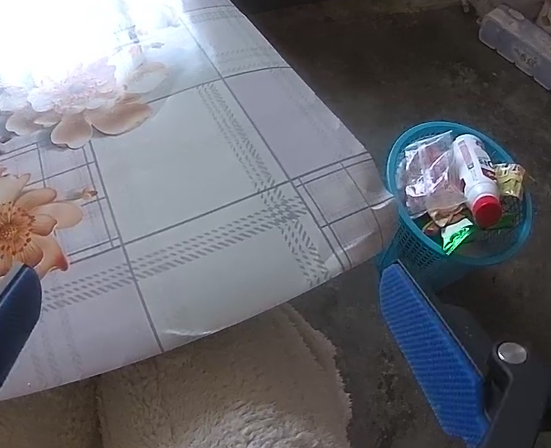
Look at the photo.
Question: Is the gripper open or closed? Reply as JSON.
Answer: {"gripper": "open"}

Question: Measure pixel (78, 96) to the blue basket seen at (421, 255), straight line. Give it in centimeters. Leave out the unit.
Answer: 50.3

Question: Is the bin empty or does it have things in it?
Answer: It has things in it

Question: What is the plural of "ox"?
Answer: Oxen

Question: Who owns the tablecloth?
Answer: Can't tell from the photo

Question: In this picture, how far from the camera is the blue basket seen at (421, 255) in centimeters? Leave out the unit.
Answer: 59.9

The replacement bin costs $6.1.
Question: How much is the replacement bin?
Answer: $6.1

